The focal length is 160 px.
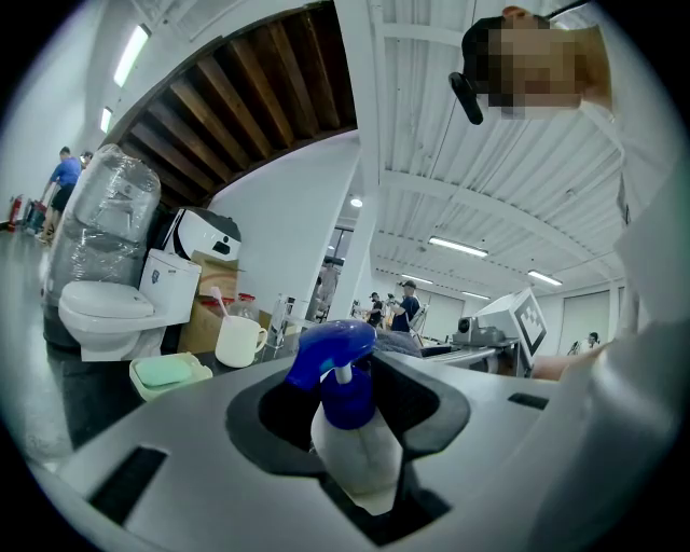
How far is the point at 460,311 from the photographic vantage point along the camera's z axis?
4256 millimetres

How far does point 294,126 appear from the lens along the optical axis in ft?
4.191

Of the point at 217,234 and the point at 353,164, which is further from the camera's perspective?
the point at 353,164

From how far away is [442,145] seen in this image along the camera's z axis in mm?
1338

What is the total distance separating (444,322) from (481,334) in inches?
202.53

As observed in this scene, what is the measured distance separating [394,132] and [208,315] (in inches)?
90.20

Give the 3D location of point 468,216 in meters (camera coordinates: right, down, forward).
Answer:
(2.043, -0.978, 2.231)

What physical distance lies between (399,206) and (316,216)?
194.8cm

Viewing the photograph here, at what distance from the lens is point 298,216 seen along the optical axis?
4.524ft

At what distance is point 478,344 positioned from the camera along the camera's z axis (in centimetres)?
14.5

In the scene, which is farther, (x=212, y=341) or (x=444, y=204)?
(x=444, y=204)

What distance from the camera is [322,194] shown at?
1400 millimetres

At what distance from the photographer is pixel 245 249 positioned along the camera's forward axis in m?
1.371

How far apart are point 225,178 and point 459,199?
2859mm

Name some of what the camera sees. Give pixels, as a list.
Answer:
- soap dispenser [357, 458]

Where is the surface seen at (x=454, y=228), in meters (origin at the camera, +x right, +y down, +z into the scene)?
(2.075, -0.895, 2.686)

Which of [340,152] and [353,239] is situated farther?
[353,239]

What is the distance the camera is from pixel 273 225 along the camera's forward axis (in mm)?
1387
